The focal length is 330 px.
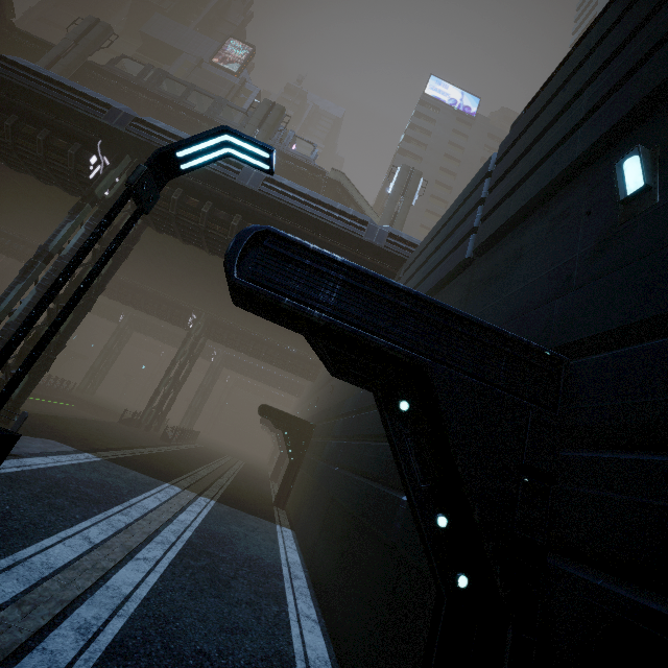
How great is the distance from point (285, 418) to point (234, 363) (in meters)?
29.1

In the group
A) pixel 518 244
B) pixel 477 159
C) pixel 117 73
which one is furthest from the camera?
pixel 477 159

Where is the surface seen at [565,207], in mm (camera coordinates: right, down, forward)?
(3531, -1937, 5102)

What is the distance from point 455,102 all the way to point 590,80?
214ft

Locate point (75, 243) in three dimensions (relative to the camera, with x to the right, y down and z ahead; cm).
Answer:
(-1021, -357, 1320)

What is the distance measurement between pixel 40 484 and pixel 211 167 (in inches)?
500

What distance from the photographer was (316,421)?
20.9 meters

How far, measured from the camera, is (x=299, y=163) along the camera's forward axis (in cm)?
3155

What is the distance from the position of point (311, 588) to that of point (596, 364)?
943cm

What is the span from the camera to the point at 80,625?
4594 millimetres

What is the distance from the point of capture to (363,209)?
3173cm

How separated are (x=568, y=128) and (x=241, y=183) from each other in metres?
11.8

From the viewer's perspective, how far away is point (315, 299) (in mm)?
3141

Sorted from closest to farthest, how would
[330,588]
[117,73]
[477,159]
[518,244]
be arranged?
1. [518,244]
2. [330,588]
3. [117,73]
4. [477,159]

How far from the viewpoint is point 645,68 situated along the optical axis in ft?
14.0

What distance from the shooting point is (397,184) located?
100ft

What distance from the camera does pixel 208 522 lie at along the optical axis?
11.2m

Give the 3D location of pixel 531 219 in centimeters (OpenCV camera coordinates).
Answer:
(351, -203, 592)

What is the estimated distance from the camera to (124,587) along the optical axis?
5.86m

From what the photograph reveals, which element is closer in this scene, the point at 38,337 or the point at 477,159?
the point at 38,337

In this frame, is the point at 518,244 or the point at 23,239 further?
the point at 23,239

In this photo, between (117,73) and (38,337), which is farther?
(117,73)

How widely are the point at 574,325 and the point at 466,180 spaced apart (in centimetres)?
5777
